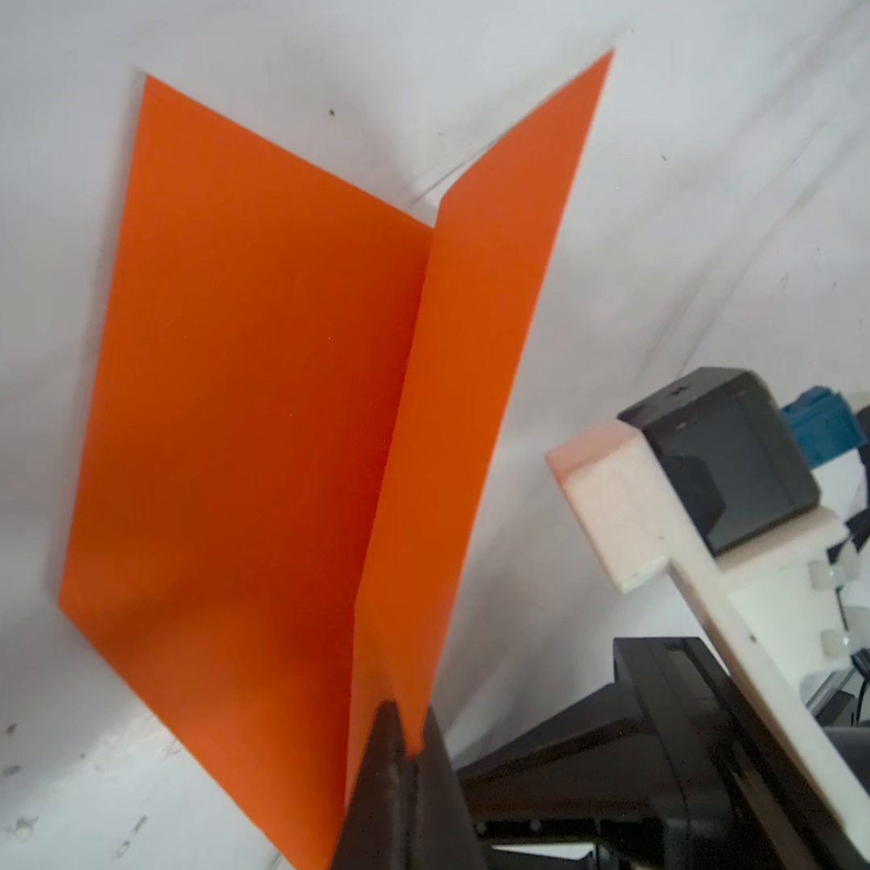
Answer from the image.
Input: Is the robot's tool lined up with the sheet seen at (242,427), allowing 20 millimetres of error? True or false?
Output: False
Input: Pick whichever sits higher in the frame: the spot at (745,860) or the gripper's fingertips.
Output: In the frame, the gripper's fingertips appear higher than the spot at (745,860).
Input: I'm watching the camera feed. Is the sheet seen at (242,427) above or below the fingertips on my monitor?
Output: In the camera image, the sheet seen at (242,427) is above the fingertips.
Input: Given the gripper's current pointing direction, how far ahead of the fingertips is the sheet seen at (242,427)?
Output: Looks like 51 millimetres.
